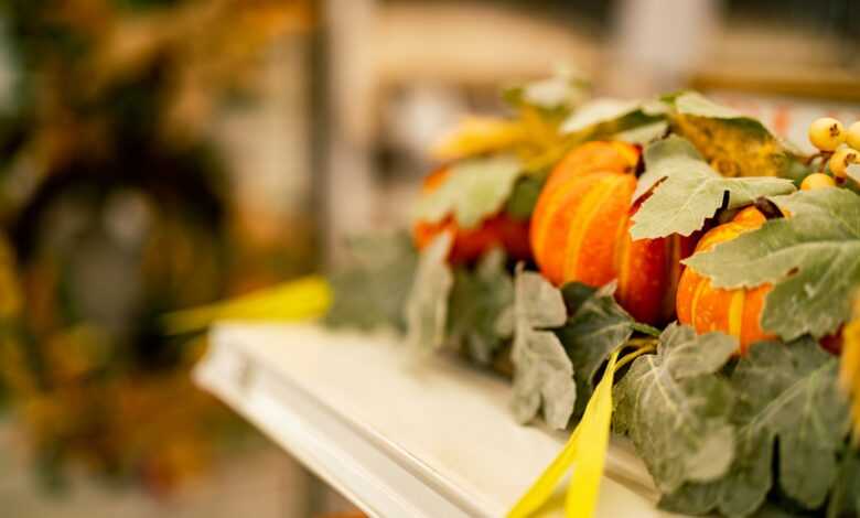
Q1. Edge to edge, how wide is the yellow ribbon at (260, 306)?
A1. The width of the yellow ribbon at (260, 306) is 0.6 in.

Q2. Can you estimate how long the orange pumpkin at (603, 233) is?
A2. Along its longest axis, the orange pumpkin at (603, 233) measures 3.1 in.

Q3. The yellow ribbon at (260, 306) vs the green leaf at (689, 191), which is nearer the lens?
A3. From the camera's viewpoint, the closer of the yellow ribbon at (260, 306) and the green leaf at (689, 191) is the green leaf.

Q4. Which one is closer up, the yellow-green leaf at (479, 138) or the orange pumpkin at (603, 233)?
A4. Of the two, the yellow-green leaf at (479, 138) and the orange pumpkin at (603, 233), the one nearest the camera is the orange pumpkin.

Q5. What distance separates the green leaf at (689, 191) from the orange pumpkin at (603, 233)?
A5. The estimated distance from the orange pumpkin at (603, 233) to the green leaf at (689, 191) is 1.9 in.

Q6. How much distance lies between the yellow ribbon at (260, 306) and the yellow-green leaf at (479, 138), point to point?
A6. The 3D distance between the yellow ribbon at (260, 306) and the yellow-green leaf at (479, 138) comes to 6.0 in.

